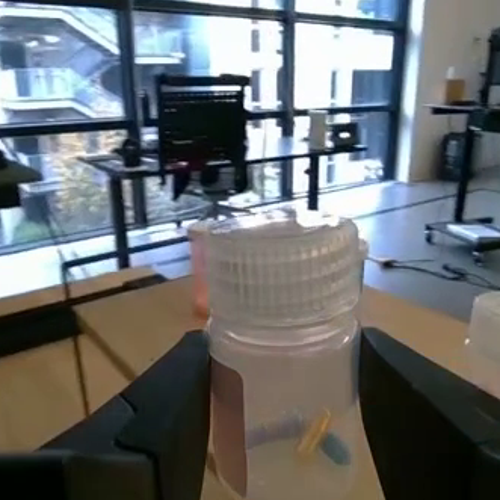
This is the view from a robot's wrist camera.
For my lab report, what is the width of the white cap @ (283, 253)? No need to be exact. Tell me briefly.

Somewhere near 3 centimetres.

